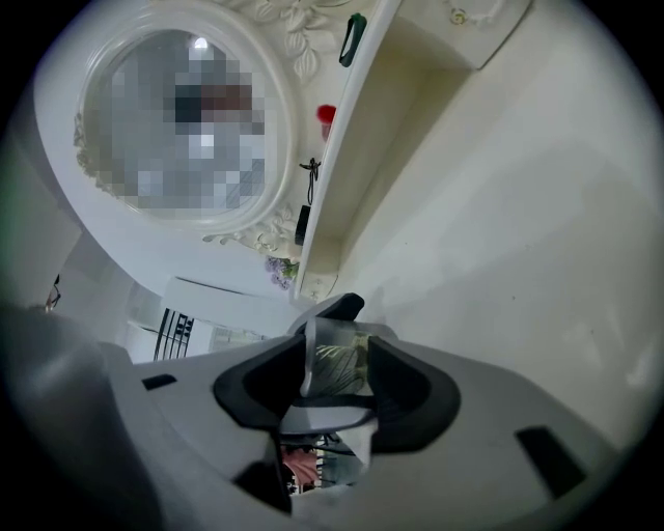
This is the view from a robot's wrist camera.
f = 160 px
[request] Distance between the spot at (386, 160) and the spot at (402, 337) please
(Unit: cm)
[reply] 22.8 centimeters
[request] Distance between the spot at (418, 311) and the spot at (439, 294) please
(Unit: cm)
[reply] 2.3 centimeters
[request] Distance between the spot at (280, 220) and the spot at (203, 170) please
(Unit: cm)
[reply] 21.9 centimeters
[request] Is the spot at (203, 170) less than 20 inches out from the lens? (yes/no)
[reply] yes
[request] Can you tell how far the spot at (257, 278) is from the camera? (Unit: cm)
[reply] 73.5 centimeters
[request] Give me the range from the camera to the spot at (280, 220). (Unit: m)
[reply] 0.344 meters
